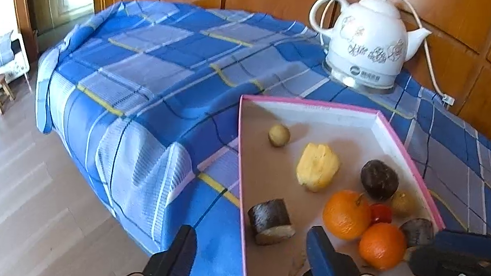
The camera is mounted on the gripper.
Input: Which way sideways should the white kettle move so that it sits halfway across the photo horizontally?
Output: left
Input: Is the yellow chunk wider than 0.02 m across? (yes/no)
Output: yes
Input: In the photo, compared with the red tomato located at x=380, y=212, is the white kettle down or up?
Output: up
